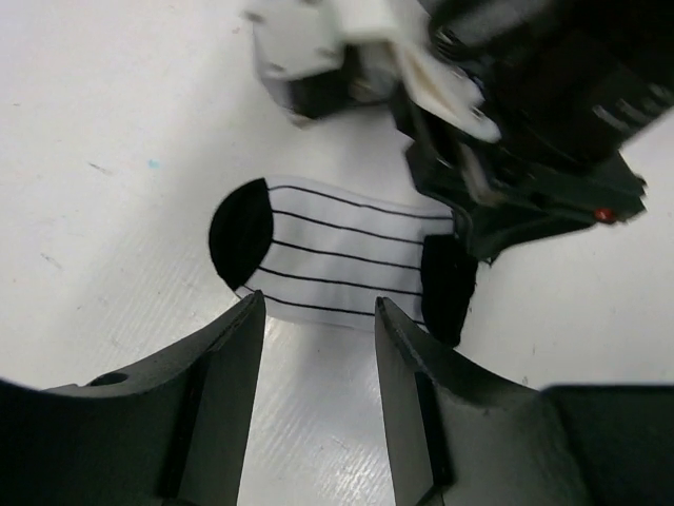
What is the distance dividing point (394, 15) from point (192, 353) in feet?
0.326

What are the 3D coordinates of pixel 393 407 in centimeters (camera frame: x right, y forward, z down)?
(1.5, 10.5, 3.9)

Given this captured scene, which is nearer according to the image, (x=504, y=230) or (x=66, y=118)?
(x=504, y=230)

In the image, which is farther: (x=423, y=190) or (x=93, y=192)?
(x=93, y=192)

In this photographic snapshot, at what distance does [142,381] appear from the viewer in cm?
7.2

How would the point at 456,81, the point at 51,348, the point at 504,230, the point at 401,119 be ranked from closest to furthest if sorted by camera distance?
the point at 456,81 → the point at 401,119 → the point at 504,230 → the point at 51,348

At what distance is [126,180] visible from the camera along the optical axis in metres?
0.261

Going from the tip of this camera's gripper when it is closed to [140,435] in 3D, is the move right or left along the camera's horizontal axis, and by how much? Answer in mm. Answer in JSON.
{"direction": "left", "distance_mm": 21}

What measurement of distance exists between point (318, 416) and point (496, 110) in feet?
0.641

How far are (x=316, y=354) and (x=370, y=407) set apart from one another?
46 millimetres

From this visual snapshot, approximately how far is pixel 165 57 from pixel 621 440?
1.014 feet

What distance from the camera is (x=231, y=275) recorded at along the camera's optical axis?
0.843 feet

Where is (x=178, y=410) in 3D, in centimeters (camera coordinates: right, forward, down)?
(-2.7, 7.0, 2.6)

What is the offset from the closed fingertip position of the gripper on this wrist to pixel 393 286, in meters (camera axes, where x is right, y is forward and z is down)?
(0.042, 0.109, 0.001)

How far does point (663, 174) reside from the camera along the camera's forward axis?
0.268 meters

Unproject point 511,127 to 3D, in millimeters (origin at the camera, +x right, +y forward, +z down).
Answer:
(59, 136, -43)

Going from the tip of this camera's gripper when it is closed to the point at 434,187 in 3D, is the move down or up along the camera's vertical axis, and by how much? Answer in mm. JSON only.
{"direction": "up", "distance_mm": 42}

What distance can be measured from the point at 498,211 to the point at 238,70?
0.622 feet

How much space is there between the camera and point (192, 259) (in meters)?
0.257

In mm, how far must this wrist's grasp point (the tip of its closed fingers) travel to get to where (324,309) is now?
108

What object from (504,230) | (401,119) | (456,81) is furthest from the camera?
(504,230)

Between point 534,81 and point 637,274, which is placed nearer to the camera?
point 534,81

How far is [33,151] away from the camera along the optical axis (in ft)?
0.858

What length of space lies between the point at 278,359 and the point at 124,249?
119mm

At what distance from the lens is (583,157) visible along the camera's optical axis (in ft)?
0.463

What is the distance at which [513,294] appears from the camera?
25.9 centimetres

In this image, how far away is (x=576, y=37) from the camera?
123 mm
